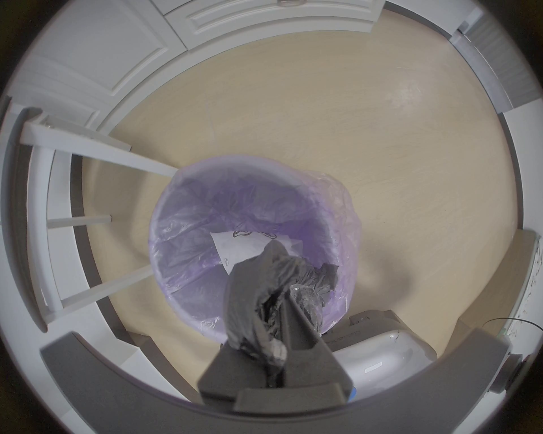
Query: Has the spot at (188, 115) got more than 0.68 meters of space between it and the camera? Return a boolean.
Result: false
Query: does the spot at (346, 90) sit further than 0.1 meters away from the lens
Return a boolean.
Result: true
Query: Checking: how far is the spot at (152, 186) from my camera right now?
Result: 0.415 meters
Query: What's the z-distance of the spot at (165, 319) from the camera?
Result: 0.451 meters
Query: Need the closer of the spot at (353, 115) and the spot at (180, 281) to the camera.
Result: the spot at (180, 281)
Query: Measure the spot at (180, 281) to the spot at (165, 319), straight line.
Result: 0.542 meters
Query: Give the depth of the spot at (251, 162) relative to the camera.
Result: 0.135 meters
